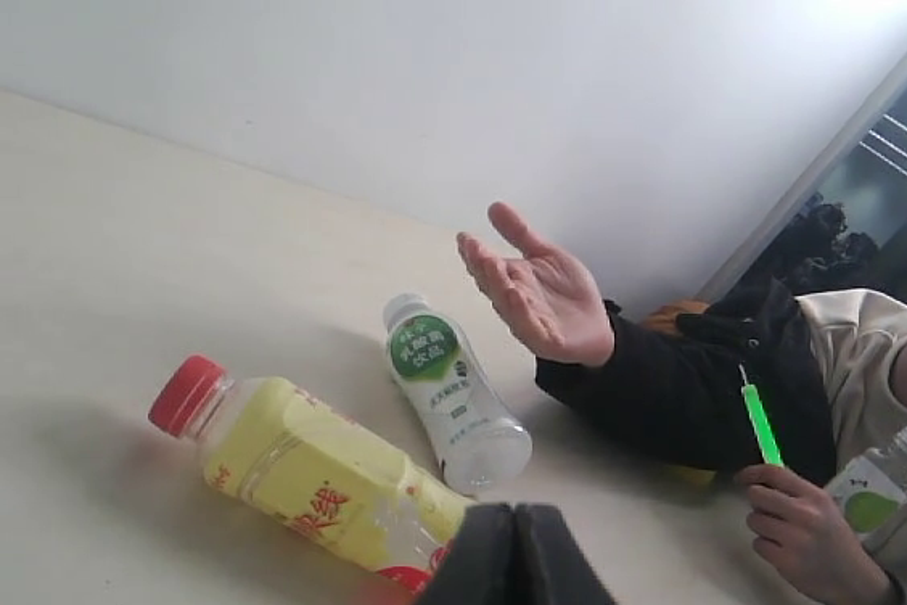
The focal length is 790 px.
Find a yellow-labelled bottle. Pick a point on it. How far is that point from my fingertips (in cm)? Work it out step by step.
Where the fingertips would meet: pixel (522, 561), depth ≈ 12.0 cm
Yellow-labelled bottle: pixel (280, 451), depth ≈ 38.6 cm
Ahead = object depth − fingertip depth = 38.6 − 12.0 = 26.6 cm
Right of the fingertips ≈ -11.4 cm
Down from the fingertips ≈ 1.7 cm
Straight-line distance = √(ahead² + right² + down²) = √(26.6² + (-11.4)² + 1.7²) = 29.0 cm
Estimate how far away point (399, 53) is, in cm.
80.3
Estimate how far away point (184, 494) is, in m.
0.40
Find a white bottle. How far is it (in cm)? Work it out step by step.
Position in the image: (484, 449)
Opposite edges: (415, 406), (483, 373)
Span in pixels = √((483 − 415)² + (406 − 373)²) = 76 px
Actual span ≈ 5.4 cm
Depth = focal length × actual span / span in pixels = 790 × 5.4 / 76 = 56.1 cm
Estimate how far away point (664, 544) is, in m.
0.67
